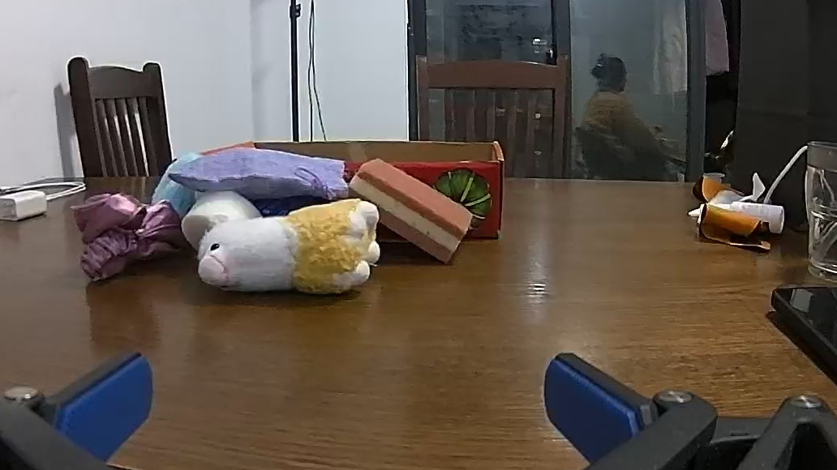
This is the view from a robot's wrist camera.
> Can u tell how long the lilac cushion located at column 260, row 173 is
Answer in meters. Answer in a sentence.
The longest measurement of the lilac cushion located at column 260, row 173 is around 0.139 m.
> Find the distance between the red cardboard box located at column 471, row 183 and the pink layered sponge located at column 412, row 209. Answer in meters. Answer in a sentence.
From the red cardboard box located at column 471, row 183 to the pink layered sponge located at column 412, row 209 it is 0.091 m.
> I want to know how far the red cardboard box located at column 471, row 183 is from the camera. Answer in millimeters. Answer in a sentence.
The red cardboard box located at column 471, row 183 is at a depth of 532 mm.
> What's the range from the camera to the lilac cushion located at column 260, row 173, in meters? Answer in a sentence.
In this image, the depth of the lilac cushion located at column 260, row 173 is roughly 0.452 m.
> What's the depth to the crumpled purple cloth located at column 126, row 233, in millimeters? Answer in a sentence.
The estimated depth of the crumpled purple cloth located at column 126, row 233 from the camera is 435 mm.
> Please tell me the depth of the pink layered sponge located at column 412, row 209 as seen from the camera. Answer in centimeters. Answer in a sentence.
The z-distance from the camera to the pink layered sponge located at column 412, row 209 is 46.8 cm.
